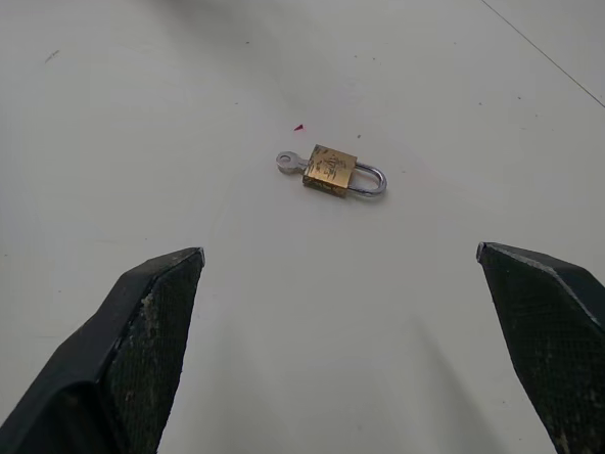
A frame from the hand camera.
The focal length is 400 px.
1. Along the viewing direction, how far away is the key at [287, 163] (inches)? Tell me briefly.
About 8.3 inches.
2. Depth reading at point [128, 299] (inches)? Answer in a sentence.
It's roughly 2.7 inches from the lens.
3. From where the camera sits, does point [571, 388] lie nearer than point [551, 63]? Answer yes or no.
Yes
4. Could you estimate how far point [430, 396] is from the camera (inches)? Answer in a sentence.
Its depth is about 6.0 inches.
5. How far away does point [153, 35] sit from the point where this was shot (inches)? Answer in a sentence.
The camera is 10.1 inches from point [153, 35].
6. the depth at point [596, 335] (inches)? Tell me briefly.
Roughly 2.4 inches.
